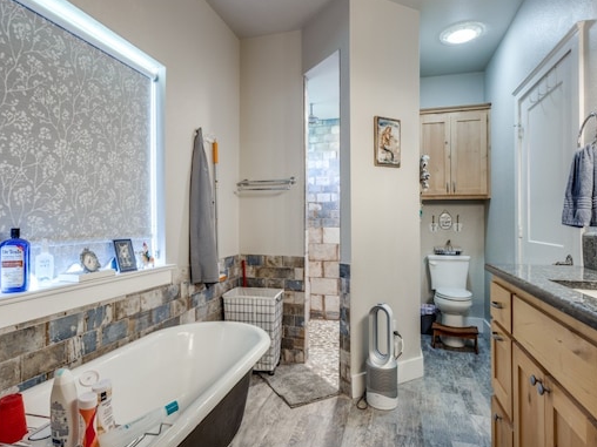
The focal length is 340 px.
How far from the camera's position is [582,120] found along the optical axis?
1.82 m

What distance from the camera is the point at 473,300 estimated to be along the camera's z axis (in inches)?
147

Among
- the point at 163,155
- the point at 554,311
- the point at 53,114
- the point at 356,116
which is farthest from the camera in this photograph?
the point at 356,116

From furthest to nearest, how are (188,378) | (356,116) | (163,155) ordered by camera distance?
1. (356,116)
2. (163,155)
3. (188,378)

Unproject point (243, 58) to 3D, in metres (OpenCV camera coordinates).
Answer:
(-0.50, -1.50, 3.10)

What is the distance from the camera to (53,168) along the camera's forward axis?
143 centimetres

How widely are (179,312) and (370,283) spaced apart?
1.35 meters

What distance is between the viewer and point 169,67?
6.99 feet

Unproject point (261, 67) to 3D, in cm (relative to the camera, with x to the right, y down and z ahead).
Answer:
(-34, -139, 306)

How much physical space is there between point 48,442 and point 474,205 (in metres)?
3.98

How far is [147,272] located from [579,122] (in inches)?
97.0

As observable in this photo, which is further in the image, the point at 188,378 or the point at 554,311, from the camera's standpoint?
the point at 188,378

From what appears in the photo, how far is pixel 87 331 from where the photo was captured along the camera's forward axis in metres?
1.46

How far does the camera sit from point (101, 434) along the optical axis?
987 millimetres

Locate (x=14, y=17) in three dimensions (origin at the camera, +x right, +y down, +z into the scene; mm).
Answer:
(-1103, -799, 1310)

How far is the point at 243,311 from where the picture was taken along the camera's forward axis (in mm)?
2603

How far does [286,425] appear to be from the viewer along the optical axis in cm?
200

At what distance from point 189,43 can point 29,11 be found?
3.60 ft

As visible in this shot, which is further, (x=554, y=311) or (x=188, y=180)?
(x=188, y=180)

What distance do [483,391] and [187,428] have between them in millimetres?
2308

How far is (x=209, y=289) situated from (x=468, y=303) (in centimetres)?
238

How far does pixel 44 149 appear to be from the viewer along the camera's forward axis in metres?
1.39

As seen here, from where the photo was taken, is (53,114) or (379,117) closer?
(53,114)
